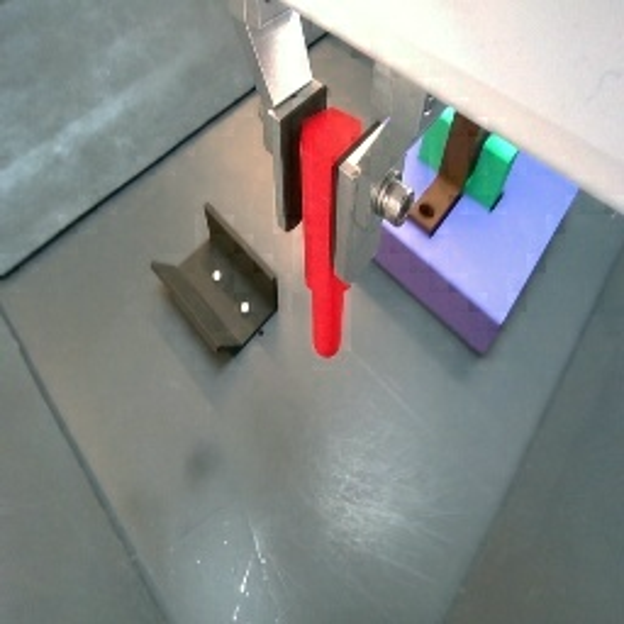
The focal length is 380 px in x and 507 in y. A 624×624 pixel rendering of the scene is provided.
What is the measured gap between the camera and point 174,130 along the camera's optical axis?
1.844 feet

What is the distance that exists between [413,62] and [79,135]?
552mm

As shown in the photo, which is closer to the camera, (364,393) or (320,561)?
(320,561)

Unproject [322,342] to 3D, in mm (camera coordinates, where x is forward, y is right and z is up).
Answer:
(196, 9, -12)

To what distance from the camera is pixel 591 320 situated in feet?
1.422

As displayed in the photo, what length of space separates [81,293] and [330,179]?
0.437 meters

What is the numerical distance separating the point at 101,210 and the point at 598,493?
0.597 metres

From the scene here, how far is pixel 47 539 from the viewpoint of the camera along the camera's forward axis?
30.6cm

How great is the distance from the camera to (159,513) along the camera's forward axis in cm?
35.5

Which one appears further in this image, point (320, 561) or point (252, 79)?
point (252, 79)

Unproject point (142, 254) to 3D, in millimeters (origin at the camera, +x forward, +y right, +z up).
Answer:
(483, -207, 55)

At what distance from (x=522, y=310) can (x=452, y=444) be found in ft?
0.536

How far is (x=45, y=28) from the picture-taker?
0.475m

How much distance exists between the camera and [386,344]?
42.9 centimetres

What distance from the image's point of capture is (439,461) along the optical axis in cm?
37.4

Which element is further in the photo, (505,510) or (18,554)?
(505,510)

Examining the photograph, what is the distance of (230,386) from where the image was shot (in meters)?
0.408

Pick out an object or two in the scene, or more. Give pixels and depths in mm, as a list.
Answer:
- board [500, 276]: 401 mm
- dark fixture [218, 281]: 458 mm
